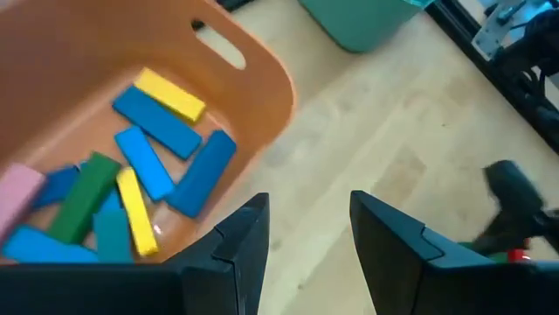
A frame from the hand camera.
Input: With y growing downward, would a filter keeping objects whose y is greater than the y of the small yellow block seen at <183, 103> keep the pink block seen at <22, 180>? Format: JSON
Output: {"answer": "yes"}
Input: For the shortest reach from an image edge to the blue bar seen at <133, 143>, should the arm enter from the right or left edge? Format: JSON
Output: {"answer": "left"}
Input: Suppose a half-photo thumbnail must exclude the blue bar seen at <133, 143>. Which half, left or right, should it show? Format: JSON
Output: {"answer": "right"}
Input: Trimming the image from the bottom edge upward, which of the blue bar seen at <133, 143> or the green bar seen at <71, 227> stays visible longer? Format: JSON
Output: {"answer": "the blue bar"}
Input: Suppose the camera faces due south. Is the pink block seen at <22, 180> on the east or west side of the small yellow block seen at <183, 103>? Format: JSON
Output: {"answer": "east"}
